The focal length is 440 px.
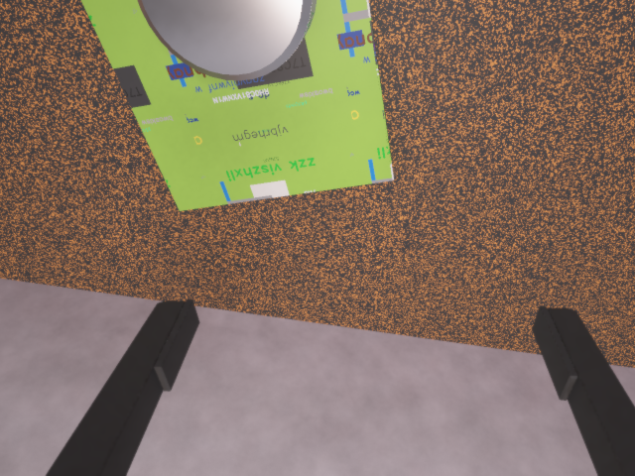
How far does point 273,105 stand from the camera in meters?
0.27

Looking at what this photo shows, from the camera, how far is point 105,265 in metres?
0.38

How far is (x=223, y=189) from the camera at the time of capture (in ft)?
1.02

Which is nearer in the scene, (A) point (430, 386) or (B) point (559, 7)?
(B) point (559, 7)

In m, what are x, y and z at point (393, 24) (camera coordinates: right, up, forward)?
(0.044, 0.122, 0.249)

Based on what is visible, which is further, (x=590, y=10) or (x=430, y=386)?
(x=430, y=386)

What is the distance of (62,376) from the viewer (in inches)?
25.13

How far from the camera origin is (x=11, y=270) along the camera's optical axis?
0.39 meters

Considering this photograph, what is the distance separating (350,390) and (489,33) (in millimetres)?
546

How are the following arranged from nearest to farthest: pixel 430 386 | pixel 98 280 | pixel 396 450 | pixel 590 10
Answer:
pixel 590 10, pixel 98 280, pixel 396 450, pixel 430 386

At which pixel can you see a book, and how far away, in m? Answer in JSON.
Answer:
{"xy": [259, 119], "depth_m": 0.281}

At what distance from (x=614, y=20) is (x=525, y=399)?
0.61 metres

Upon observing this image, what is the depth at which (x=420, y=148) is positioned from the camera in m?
0.29

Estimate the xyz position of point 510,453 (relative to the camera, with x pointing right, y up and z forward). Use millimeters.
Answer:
(274, -306, 601)

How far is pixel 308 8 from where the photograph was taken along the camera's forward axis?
0.697 feet

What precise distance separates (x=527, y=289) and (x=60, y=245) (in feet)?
1.24

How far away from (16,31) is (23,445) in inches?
19.44

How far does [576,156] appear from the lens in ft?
0.92
